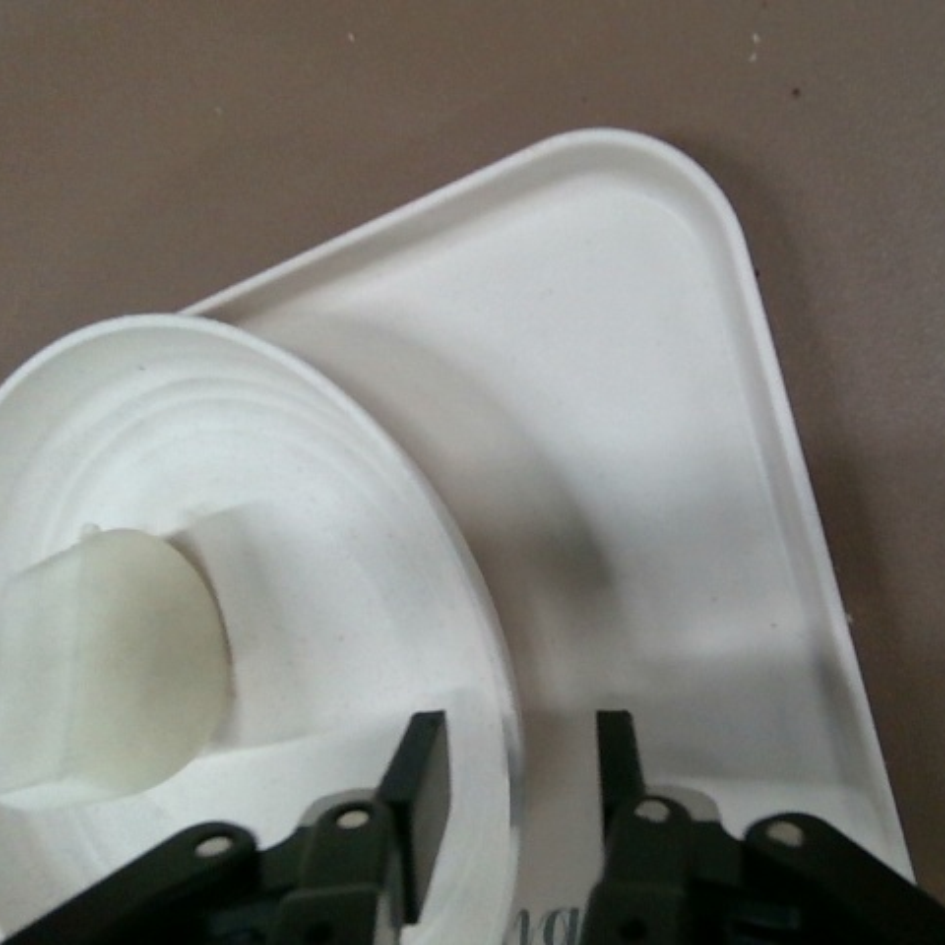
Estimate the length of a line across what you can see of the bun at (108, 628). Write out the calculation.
Physical span ≈ 6.0 cm
Edge pixels: (108, 532), (108, 798)
Apparent span = 798 − 532 = 266 px
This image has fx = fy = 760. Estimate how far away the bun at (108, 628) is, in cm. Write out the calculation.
Depth = focal length × physical span / apparent span = 760 × 6.0 / 266 = 17.1 cm
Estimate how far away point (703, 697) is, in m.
0.162
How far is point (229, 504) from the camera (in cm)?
19.9
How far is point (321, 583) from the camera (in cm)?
19.4
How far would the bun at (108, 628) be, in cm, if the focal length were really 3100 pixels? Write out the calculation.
Depth = focal length × physical span / apparent span = 3100 × 6.0 / 266 = 69.9 cm
